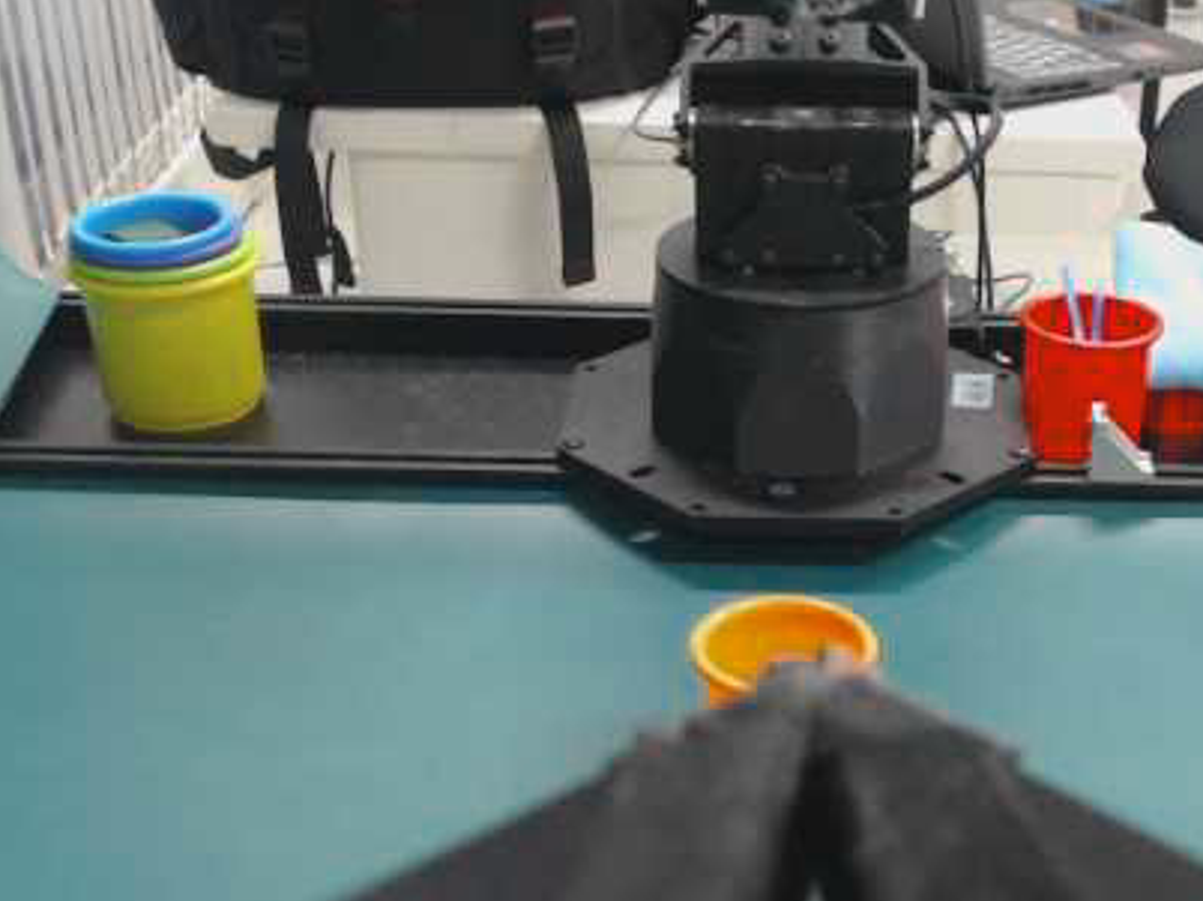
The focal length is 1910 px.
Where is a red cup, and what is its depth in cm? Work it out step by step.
Pixel: (1087, 369)
Edges: (1021, 380), (1147, 380)
Apparent size = 1147 - 1021 = 126 px
Physical size ≈ 5.5 cm
Depth = focal length × physical size / apparent size = 1910 × 5.5 / 126 = 83.4 cm
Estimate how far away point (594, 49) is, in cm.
153.9
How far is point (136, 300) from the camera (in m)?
0.844
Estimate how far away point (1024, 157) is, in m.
2.534
